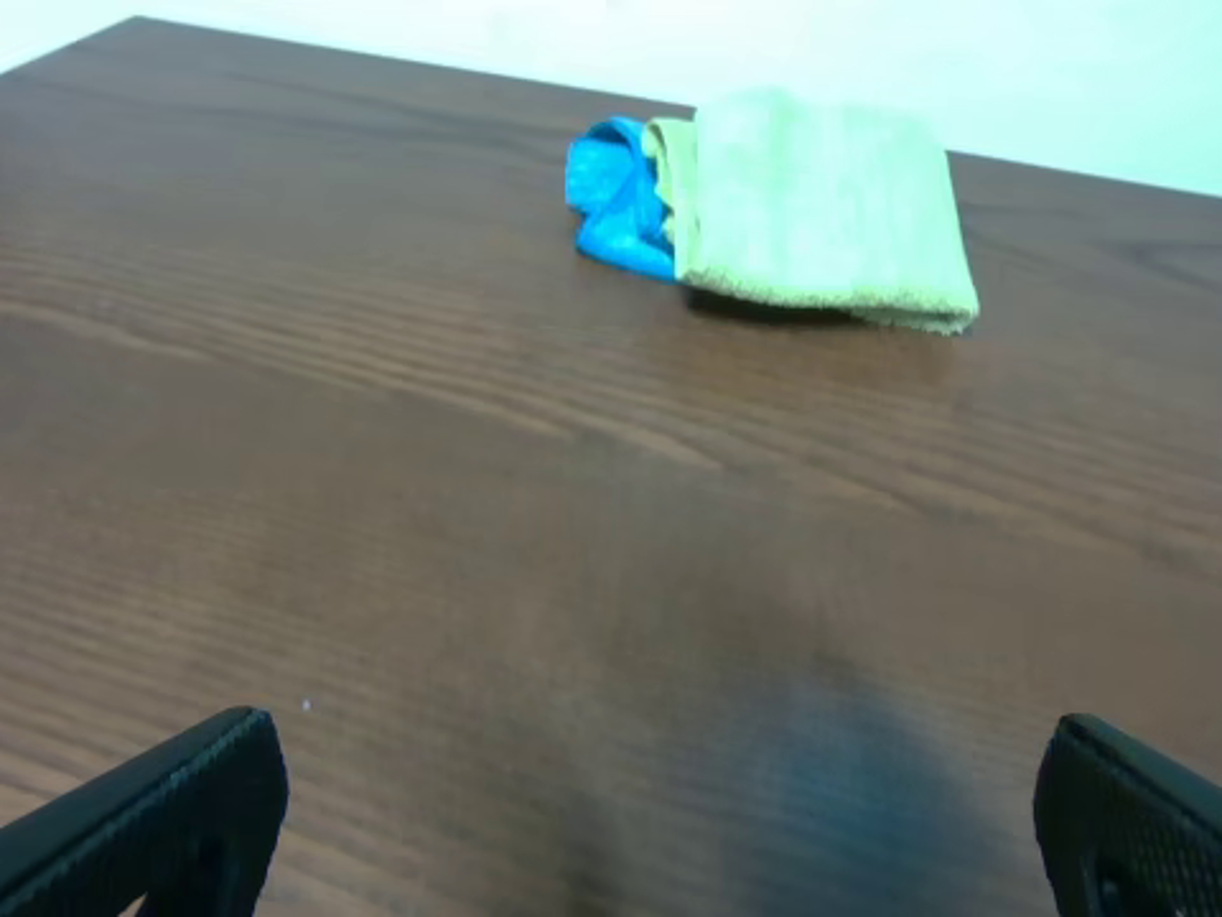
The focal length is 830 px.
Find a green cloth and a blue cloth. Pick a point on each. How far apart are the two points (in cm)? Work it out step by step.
Green cloth: at (803, 182), depth ≈ 38.3 cm
Blue cloth: at (609, 169), depth ≈ 42.6 cm
Gap in the image plane ≈ 9.4 cm
Depth gap = 42.6 - 38.3 = 4.3 cm
Straight-line distance = √(gap in the image plane² + depth gap²) = √(9.4² + 4.3²) = 10.3 cm
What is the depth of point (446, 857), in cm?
21.6
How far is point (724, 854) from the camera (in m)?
0.222
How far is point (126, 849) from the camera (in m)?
0.069
